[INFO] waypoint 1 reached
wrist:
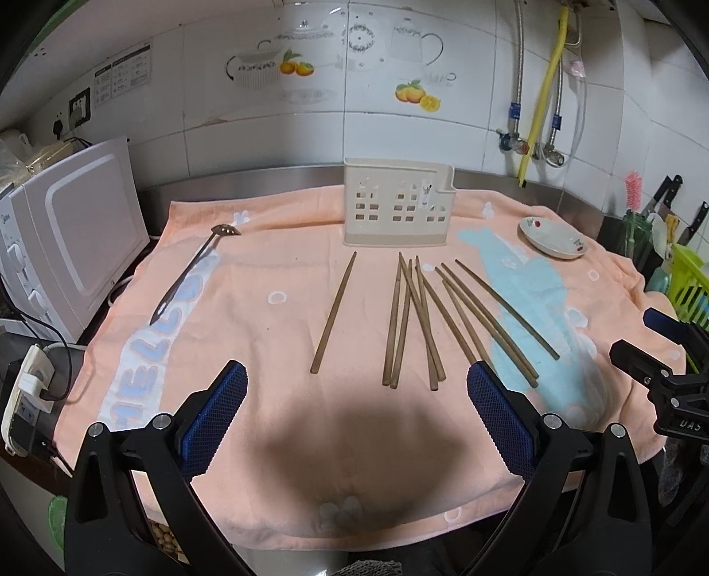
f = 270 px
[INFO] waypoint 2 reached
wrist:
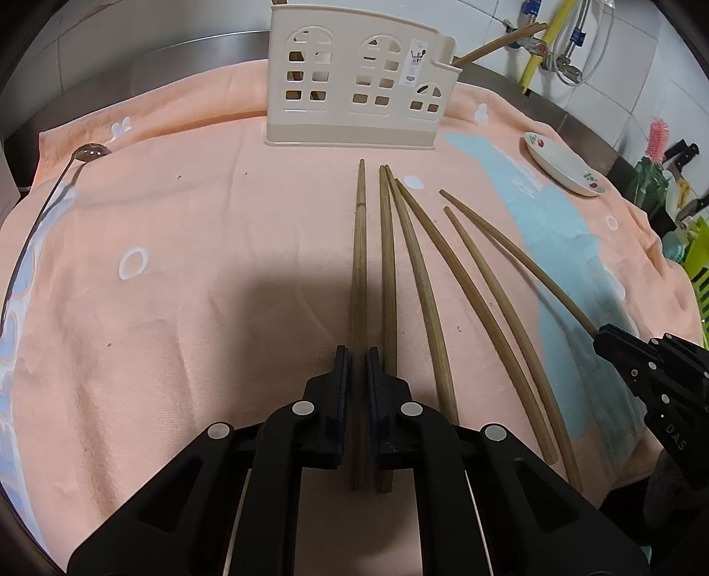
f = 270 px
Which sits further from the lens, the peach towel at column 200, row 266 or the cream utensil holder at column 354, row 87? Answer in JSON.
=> {"estimate": "cream utensil holder"}
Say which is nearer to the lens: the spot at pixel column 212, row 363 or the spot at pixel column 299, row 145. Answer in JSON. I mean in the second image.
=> {"estimate": "spot at pixel column 212, row 363"}
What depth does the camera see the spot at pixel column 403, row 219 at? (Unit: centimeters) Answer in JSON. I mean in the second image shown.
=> {"estimate_cm": 19.0}
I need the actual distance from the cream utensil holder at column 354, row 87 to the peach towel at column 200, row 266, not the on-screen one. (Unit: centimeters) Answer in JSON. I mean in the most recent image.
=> {"estimate_cm": 19.9}
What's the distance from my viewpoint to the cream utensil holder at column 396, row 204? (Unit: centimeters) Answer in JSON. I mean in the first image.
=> {"estimate_cm": 42.5}
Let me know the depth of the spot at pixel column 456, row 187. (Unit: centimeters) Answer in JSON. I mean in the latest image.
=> {"estimate_cm": 24.0}
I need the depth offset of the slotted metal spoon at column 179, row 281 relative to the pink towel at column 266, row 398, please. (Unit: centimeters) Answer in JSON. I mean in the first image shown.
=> {"estimate_cm": 11.7}
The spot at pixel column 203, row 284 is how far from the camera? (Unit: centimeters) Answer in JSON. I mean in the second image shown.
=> {"estimate_cm": 13.4}
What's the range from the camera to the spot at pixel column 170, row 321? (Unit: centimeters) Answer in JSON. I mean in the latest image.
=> {"estimate_cm": 11.8}
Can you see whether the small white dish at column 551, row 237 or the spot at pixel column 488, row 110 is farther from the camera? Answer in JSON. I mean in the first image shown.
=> {"estimate": "small white dish at column 551, row 237"}
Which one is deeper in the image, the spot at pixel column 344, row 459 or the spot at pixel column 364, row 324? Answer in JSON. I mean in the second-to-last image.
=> {"estimate": "spot at pixel column 364, row 324"}
